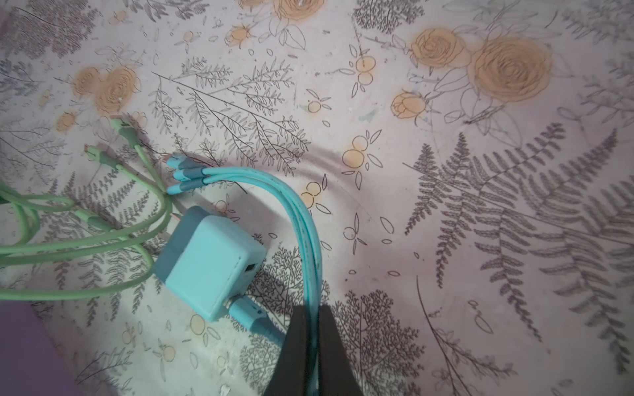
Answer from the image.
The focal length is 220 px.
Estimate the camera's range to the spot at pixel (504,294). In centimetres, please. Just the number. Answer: 10.5
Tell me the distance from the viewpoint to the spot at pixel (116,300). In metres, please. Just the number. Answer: 0.150
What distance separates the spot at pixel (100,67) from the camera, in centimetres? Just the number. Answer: 20.3
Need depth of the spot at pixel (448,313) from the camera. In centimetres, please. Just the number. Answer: 10.8
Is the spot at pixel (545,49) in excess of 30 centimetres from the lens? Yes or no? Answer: No.
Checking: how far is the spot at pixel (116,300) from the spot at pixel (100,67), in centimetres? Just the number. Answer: 19.5
